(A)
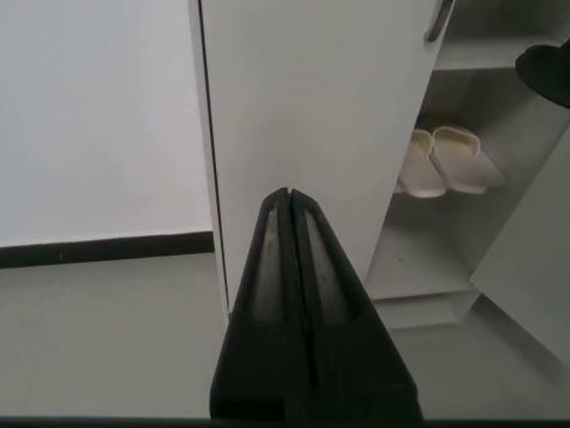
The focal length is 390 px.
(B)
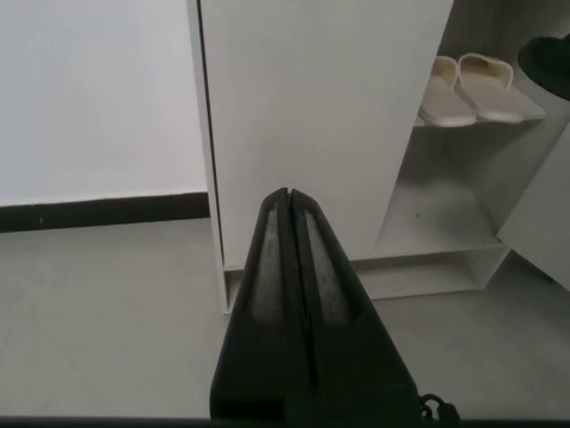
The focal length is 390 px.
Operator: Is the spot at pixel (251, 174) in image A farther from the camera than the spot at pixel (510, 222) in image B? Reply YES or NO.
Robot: NO
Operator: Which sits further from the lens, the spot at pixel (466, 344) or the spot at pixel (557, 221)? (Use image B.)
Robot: The spot at pixel (466, 344)
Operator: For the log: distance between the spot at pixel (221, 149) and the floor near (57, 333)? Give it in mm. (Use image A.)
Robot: 554 millimetres
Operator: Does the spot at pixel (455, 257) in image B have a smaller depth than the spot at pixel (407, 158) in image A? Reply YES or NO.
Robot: NO
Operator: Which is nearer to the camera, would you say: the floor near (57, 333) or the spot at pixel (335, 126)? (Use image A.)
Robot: The spot at pixel (335, 126)
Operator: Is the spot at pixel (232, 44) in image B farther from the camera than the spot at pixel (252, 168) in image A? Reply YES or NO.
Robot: NO
